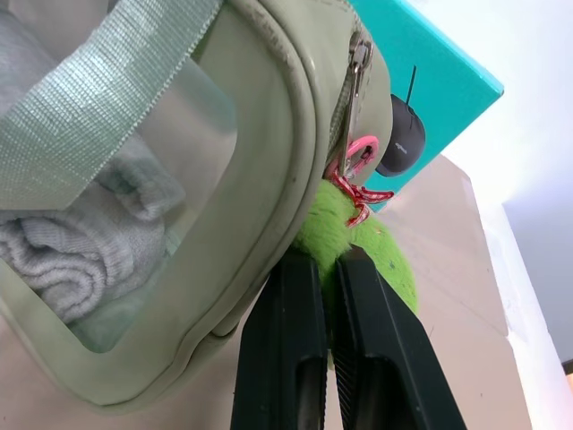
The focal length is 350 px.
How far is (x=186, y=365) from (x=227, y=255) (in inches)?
1.49

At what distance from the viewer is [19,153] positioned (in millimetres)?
71

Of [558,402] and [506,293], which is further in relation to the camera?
[506,293]

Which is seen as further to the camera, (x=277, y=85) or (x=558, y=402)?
(x=558, y=402)

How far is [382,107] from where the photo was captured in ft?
0.349

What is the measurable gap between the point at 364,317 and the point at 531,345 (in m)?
0.418

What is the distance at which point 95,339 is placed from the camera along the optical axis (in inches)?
4.95

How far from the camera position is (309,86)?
6.1cm

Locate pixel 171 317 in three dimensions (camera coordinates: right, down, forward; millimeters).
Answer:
(-26, 24, 82)

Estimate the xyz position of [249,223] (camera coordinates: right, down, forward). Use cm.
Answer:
(-0.6, 0.2, 6.7)

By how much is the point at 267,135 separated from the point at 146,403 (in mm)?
87

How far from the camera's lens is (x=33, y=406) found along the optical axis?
0.130 metres

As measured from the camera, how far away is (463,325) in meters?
0.324

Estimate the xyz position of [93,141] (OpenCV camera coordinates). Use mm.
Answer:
(-38, -15, 71)

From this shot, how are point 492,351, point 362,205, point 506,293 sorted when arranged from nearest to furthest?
point 362,205 < point 492,351 < point 506,293

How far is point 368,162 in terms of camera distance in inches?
4.50

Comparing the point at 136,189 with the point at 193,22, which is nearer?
the point at 193,22

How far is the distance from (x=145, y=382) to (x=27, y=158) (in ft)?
0.209

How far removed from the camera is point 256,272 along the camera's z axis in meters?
0.072

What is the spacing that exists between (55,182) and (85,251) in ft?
0.185

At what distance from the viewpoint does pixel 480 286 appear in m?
0.394

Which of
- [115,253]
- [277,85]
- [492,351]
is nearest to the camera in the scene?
[277,85]
